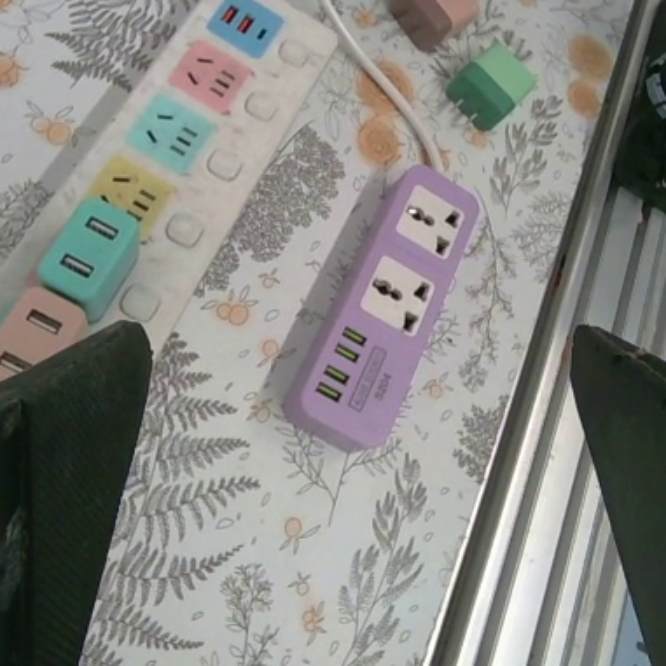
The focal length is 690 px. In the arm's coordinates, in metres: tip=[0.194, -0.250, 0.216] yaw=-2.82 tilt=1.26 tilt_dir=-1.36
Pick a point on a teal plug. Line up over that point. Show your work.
Teal plug: pixel (90, 259)
Going straight down, the gripper lands at: (220, 434)
Gap right in the image ≈ -0.065 m
Gap up in the image ≈ 0.057 m
Image right, in the arm's axes = (cos(yaw), sin(yaw)) = (cos(-2.82), sin(-2.82)) = (-0.949, -0.316)
Image up, in the arm's axes = (-sin(yaw), cos(yaw)) = (0.316, -0.949)
Move = gap right × image right + gap up × image up = -0.065 × (-0.949, -0.316) + 0.057 × (0.316, -0.949) = (0.080, -0.034) m
New position = tip + move = (0.194, -0.250) + (0.080, -0.034) = (0.274, -0.284) m
Length of the move = √(0.080² + (-0.034)²) = 0.087 m
Lined up before the move (within 0.02 m)? 0.087 ≥ 0.02, so no
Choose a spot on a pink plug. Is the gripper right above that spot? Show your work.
Pink plug: pixel (32, 334)
Going straight down, the gripper lands at: (220, 434)
Gap right in the image ≈ -0.081 m
Gap up in the image ≈ 0.025 m
Image right, in the arm's axes = (cos(yaw), sin(yaw)) = (cos(-2.82), sin(-2.82)) = (-0.949, -0.316)
Image up, in the arm's axes = (-sin(yaw), cos(yaw)) = (0.316, -0.949)
Move = gap right × image right + gap up × image up = -0.081 × (-0.949, -0.316) + 0.025 × (0.316, -0.949) = (0.085, 0.002) m
New position = tip + move = (0.194, -0.250) + (0.085, 0.002) = (0.279, -0.248) m
Length of the move = √(0.085² + 0.002²) = 0.085 m
Lined up (within 0.02 m)? 0.085 ≥ 0.02, so no
